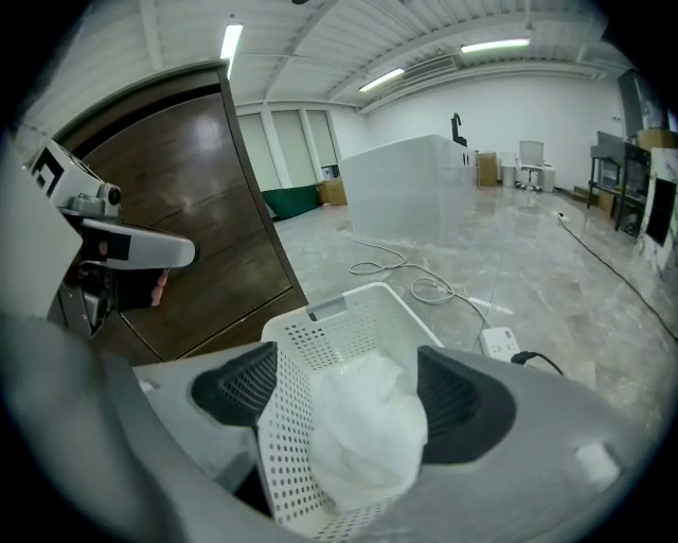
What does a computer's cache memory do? Stores frequently used data for quick access
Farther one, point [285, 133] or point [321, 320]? point [285, 133]
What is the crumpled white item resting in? A white perforated basket
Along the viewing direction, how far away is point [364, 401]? 11.6 inches
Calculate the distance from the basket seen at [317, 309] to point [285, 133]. 185.5 inches
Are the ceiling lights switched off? No, they are lit
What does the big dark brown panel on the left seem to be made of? Wood
